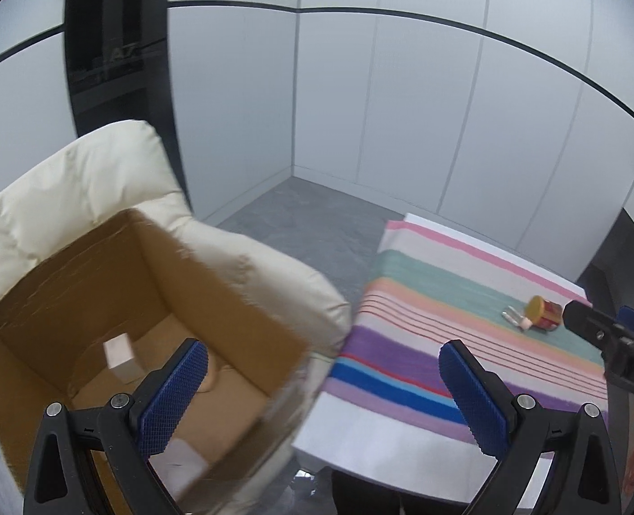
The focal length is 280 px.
**Question:** Find a striped cloth. Give the pixel, then the depth in inches. Answer "not visible" if you can't see it.
**Answer:** column 414, row 314, 16 in

**Question:** Report the depth value at point column 324, row 331. (in inches) Round it.
**Answer:** roughly 15 in

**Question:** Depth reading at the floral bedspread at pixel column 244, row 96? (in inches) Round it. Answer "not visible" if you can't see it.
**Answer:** not visible

**Question:** Check which of point column 310, row 108 and point column 159, row 345 is farther from the camera.
**Answer:** point column 310, row 108

**Question:** Give the pixel coordinates of the open cardboard box. Answer "not visible" if you can't see it.
**Answer:** column 216, row 283

